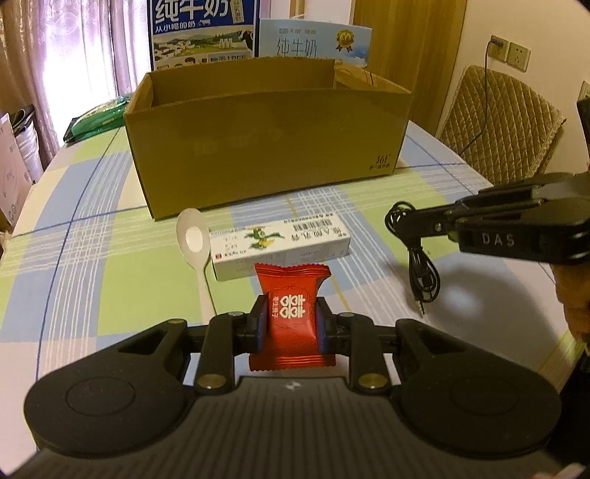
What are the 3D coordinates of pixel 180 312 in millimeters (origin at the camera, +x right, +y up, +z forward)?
(-94, -64, 210)

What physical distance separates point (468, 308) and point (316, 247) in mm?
165

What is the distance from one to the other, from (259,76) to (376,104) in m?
0.225

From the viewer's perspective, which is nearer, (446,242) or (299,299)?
(299,299)

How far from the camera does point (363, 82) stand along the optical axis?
14.62 inches

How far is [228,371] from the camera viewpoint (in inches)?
2.45

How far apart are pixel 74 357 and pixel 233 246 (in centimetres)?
17.8

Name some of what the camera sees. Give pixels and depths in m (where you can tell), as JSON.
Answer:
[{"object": "black cable", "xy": [420, 258]}, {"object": "red candy packet", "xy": [291, 313], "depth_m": 0.140}, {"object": "cardboard box", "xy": [266, 140], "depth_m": 0.271}]

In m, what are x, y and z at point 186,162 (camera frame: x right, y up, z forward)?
(-0.107, 0.073, 0.253)

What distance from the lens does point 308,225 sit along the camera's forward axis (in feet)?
0.845

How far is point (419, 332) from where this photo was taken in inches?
3.37

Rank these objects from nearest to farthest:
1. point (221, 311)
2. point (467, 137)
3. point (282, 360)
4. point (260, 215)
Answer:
point (282, 360) → point (221, 311) → point (260, 215) → point (467, 137)

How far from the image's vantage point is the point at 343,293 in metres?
0.235

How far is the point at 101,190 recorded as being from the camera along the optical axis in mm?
319

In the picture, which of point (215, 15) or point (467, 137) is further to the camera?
point (467, 137)

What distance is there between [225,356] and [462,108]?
1061 mm

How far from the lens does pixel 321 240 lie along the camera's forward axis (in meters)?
0.243

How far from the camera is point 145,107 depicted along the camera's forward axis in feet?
0.903
